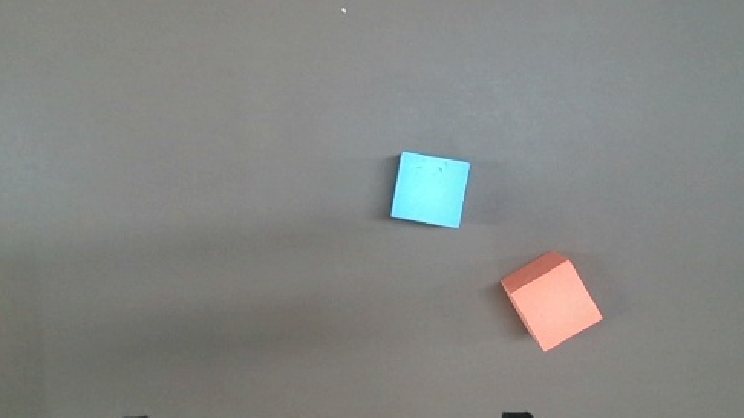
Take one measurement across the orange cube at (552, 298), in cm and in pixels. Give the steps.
True size: about 6.2 cm
Endpoints: (521, 317), (582, 281)
Size in the image = sqrt((582 - 521)^2 + (317 - 281)^2) = 71 px
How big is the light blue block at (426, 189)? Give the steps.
True size: about 6.1 cm
Endpoints: (397, 184), (464, 196)
Size in the image = sqrt((464 - 397)^2 + (196 - 184)^2) = 68 px
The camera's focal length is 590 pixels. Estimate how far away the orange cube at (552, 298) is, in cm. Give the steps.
Depth = focal length * true size / size in the image = 590 * 6.2 / 71 = 51.5 cm
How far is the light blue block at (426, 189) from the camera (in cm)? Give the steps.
Depth = focal length * true size / size in the image = 590 * 6.1 / 68 = 52.9 cm
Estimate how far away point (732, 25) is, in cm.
56.2
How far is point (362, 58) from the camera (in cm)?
57.4
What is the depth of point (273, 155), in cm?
58.2
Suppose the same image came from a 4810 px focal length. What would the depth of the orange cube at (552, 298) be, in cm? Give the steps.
Depth = focal length * true size / size in the image = 4810 * 6.2 / 71 = 420.0 cm
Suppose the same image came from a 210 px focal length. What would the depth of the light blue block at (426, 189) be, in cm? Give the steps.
Depth = focal length * true size / size in the image = 210 * 6.1 / 68 = 18.8 cm
